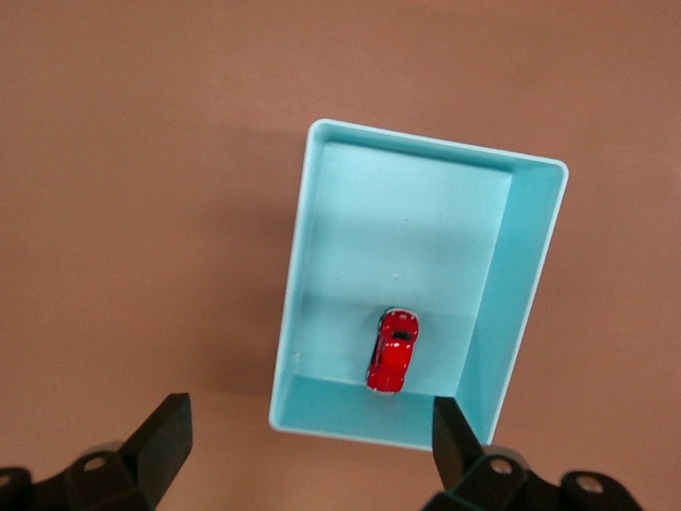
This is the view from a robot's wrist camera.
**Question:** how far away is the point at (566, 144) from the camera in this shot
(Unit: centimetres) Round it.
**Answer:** ~46 cm

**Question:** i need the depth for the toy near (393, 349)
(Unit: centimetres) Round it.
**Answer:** ~48 cm

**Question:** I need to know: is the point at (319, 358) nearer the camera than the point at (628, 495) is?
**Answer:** No

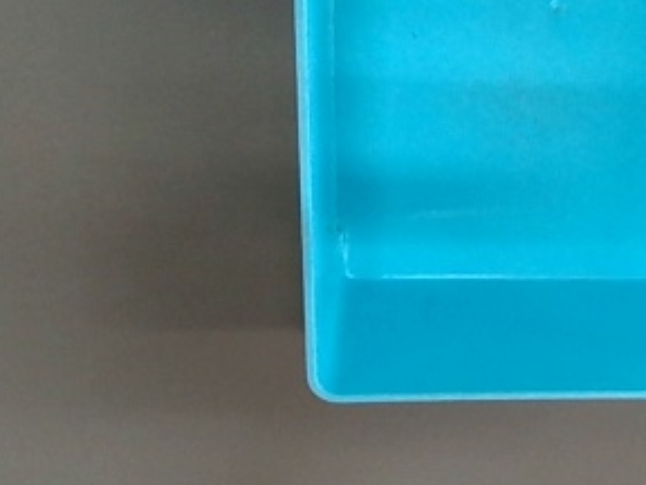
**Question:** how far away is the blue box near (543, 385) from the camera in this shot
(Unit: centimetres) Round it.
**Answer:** ~40 cm

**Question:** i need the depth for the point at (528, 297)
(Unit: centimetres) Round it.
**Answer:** ~46 cm

